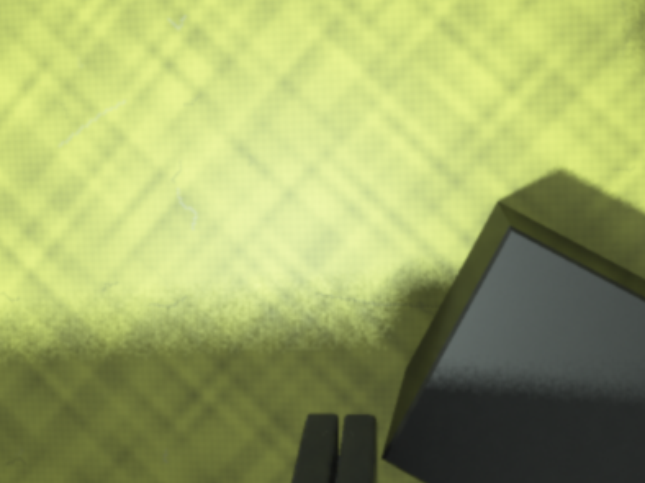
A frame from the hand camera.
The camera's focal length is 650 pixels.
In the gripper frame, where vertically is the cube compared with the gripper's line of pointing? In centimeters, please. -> up: 1.9 cm
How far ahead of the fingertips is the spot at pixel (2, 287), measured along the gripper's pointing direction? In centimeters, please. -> 5.7 cm
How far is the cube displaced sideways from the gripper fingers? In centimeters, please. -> right: 4.2 cm
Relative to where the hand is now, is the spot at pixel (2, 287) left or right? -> left
